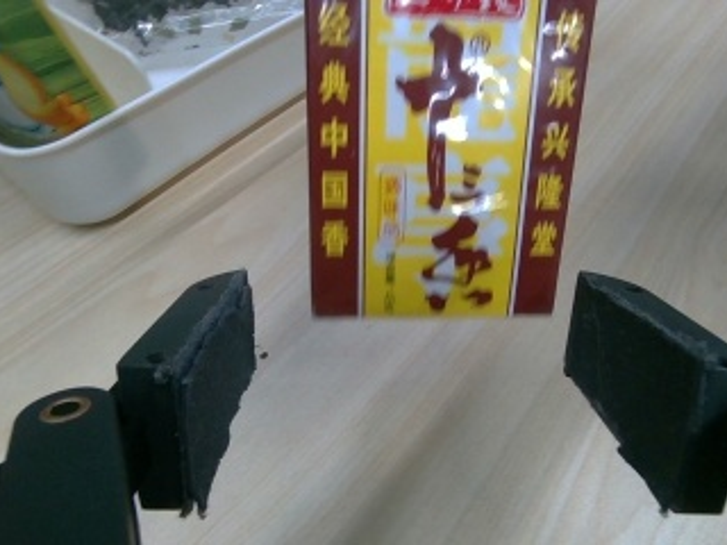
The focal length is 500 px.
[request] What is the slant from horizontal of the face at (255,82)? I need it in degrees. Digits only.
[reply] 82
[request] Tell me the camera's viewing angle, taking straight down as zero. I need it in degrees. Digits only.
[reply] 36
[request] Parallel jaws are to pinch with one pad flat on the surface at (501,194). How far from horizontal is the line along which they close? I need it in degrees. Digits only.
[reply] 41
